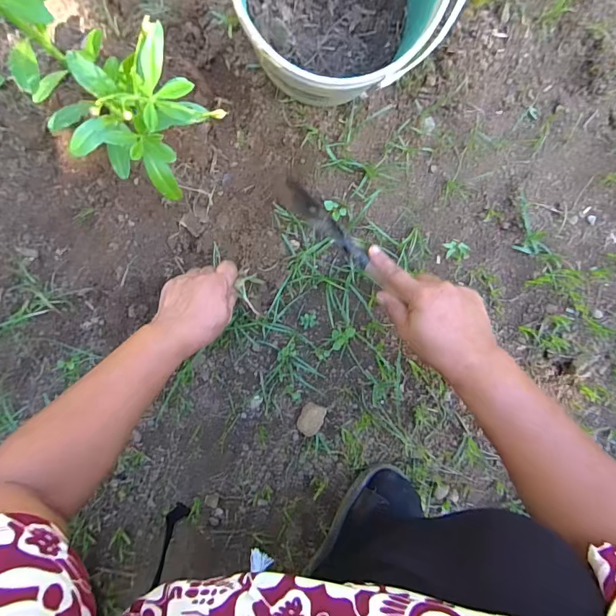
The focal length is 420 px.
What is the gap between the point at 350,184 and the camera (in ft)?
1.795

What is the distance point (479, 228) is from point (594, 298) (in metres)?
0.172

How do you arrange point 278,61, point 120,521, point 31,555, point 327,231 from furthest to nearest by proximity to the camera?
point 120,521, point 327,231, point 278,61, point 31,555

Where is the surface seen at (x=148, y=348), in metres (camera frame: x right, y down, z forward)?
(-0.158, 0.040, 0.419)

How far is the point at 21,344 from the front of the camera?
1.988 ft

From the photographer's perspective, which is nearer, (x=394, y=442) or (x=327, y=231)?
(x=327, y=231)

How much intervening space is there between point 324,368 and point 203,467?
0.743 ft

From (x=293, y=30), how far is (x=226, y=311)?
1.005ft

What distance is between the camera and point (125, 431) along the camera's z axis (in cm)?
39.0

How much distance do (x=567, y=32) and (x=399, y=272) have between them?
1.211 ft

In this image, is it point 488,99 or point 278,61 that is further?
point 488,99

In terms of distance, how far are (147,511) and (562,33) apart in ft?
2.745

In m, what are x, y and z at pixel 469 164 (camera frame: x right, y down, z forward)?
(0.204, -0.182, 0.537)

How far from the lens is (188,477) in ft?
2.020

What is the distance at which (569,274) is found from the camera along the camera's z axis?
1.752ft

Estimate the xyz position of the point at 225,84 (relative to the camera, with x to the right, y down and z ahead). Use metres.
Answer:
(-0.104, -0.281, 0.535)

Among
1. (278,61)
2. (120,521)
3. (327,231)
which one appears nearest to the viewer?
(278,61)

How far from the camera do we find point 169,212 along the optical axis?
557 millimetres

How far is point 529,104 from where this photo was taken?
52.8 cm

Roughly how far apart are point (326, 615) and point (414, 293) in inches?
10.48

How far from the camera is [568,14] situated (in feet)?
1.633

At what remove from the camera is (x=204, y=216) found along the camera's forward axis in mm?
557

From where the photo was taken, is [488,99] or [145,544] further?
[145,544]
